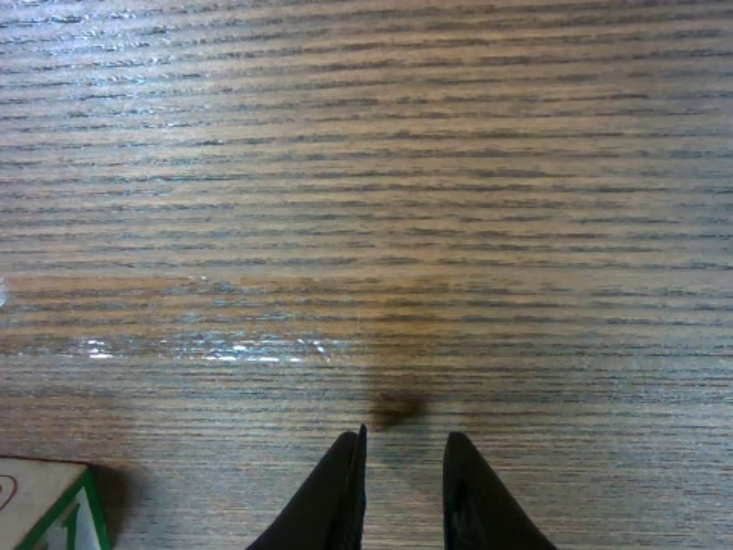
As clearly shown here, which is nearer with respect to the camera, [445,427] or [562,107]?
[562,107]

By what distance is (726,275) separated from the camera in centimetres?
8.3

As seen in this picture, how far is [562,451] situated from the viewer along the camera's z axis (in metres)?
0.101

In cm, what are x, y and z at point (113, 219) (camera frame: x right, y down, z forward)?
(-4.6, -1.0, 9.3)

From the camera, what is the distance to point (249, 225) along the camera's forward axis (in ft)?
0.296

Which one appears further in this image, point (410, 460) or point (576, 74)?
point (410, 460)

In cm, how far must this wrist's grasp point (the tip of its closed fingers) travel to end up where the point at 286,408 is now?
2.7

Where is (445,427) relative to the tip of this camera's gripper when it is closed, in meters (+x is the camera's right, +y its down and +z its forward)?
(0.009, -0.003, 0.007)

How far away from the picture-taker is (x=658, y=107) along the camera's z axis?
2.93 inches

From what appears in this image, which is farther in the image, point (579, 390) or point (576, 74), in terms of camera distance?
point (579, 390)

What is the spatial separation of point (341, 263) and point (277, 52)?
0.036 m

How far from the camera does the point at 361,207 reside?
0.284 ft

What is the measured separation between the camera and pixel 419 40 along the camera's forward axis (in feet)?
0.247

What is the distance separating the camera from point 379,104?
80 millimetres

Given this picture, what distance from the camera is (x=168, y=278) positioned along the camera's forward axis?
0.316 feet

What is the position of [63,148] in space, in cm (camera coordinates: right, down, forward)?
(-5.2, -2.2, 9.0)

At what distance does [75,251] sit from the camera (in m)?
0.097

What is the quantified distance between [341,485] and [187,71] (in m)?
0.069

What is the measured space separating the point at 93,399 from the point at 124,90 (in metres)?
0.065

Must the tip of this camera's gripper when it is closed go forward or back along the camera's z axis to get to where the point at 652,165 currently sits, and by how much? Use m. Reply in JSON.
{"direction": "back", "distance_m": 0.017}

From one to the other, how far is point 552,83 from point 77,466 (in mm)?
125

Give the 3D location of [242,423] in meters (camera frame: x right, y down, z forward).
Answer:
(-0.026, 0.032, 0.107)

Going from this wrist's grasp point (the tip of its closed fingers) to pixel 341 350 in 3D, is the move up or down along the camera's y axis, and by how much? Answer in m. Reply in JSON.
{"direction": "up", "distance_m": 0.020}

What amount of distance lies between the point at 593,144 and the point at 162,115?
0.234 feet

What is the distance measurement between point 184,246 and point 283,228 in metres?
0.019
